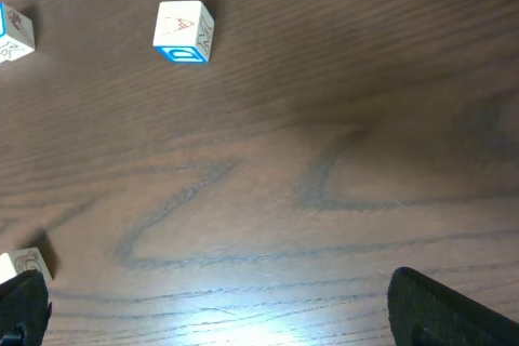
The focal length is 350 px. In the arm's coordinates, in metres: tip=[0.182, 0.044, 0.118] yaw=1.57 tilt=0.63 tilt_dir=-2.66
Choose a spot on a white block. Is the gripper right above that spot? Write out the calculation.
White block: pixel (184, 34)
Spot straight below the gripper: (281, 248)
Gap right in the picture ~ -0.054 m
Gap up in the picture ~ 0.135 m
Picture right, in the arm's axes = (cos(yaw), sin(yaw)) = (cos(1.57), sin(1.57)) = (0.001, 1.000)
Picture up, in the arm's axes = (-sin(yaw), cos(yaw)) = (-1.000, 0.001)
Move = gap right * picture right + gap up * picture up = -0.054 * (0.001, 1.000) + 0.135 * (-1.000, 0.001) = (-0.135, -0.054) m
New position = tip + move = (0.182, 0.044) + (-0.135, -0.054) = (0.047, -0.010) m
Distance to move = sqrt((-0.135)**2 + (-0.054)**2) = 0.145 m
Lined up (within 0.02 m)? 0.145 >= 0.02, so no
